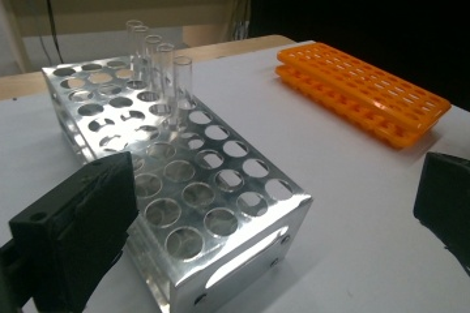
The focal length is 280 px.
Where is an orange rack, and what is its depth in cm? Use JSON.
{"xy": [396, 110], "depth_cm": 36.4}
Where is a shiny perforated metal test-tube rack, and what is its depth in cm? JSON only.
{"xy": [223, 206], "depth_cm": 16.8}
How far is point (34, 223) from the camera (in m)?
0.05
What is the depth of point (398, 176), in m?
0.34
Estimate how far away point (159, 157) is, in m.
0.19
